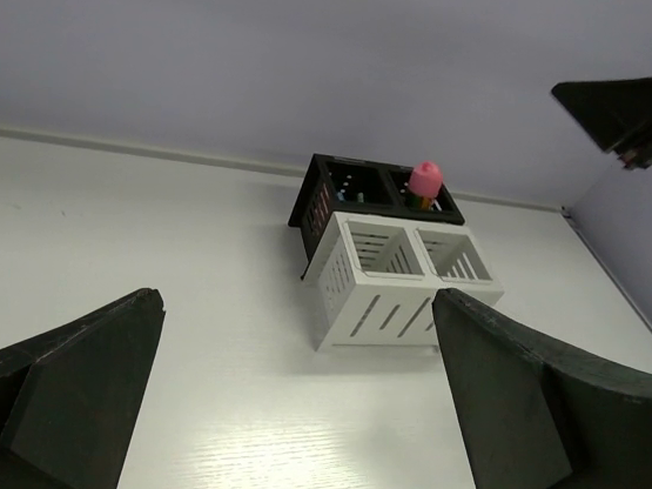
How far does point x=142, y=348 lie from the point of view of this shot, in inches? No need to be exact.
5 in
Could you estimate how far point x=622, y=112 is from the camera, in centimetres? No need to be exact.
37 cm
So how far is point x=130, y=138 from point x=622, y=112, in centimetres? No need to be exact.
64 cm
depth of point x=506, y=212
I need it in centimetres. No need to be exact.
91 cm
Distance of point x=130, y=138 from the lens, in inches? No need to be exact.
28 in
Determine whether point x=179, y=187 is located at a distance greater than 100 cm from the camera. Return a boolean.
false
